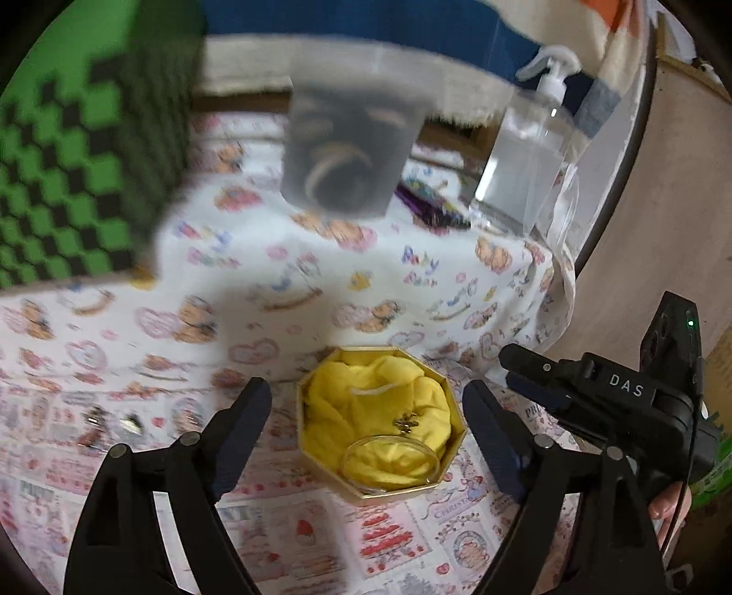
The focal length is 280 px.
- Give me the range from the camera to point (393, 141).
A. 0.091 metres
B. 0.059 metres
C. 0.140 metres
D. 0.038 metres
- C.
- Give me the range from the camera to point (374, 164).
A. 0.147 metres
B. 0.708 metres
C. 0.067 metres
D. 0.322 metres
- A.
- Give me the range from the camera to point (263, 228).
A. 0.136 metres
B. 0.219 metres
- A.
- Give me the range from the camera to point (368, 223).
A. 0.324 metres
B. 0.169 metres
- B.
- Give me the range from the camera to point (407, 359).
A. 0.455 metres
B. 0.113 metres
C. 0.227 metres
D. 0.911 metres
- C.
